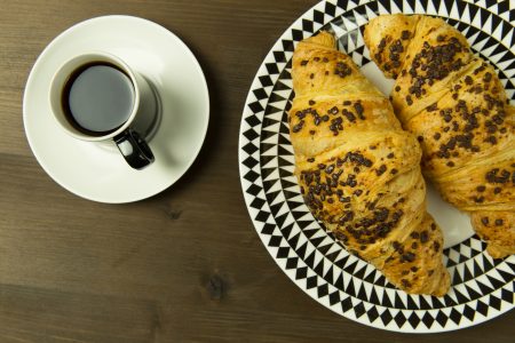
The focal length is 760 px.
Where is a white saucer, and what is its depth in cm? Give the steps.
Position in the image: (101, 158)
Endpoints: (66, 188), (172, 34)
Apparent size = sqrt((172 - 66)**2 + (188 - 34)**2) = 187 px
Actual size ~ 12.4 cm
Depth = focal length * actual size / apparent size = 760 * 12.4 / 187 = 50.4 cm
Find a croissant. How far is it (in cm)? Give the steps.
Position in the image: (362, 169)
Endpoints: (300, 44), (421, 293)
Apparent size = sqrt((421 - 300)**2 + (293 - 44)**2) = 277 px
Actual size ~ 16.4 cm
Depth = focal length * actual size / apparent size = 760 * 16.4 / 277 = 45.0 cm
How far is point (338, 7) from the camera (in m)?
0.490
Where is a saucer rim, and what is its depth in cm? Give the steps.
Position in the image: (200, 90)
Endpoints: (29, 74), (205, 138)
Apparent size = sqrt((205 - 29)**2 + (138 - 74)**2) = 187 px
Actual size ~ 12.3 cm
Depth = focal length * actual size / apparent size = 760 * 12.3 / 187 = 50.0 cm
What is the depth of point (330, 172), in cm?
44.5
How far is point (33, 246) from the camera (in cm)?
53.2
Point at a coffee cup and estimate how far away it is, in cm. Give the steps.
Position in the image: (105, 104)
Endpoints: (62, 65), (153, 157)
Apparent size = sqrt((153 - 62)**2 + (157 - 65)**2) = 129 px
Actual size ~ 8.1 cm
Depth = focal length * actual size / apparent size = 760 * 8.1 / 129 = 47.7 cm
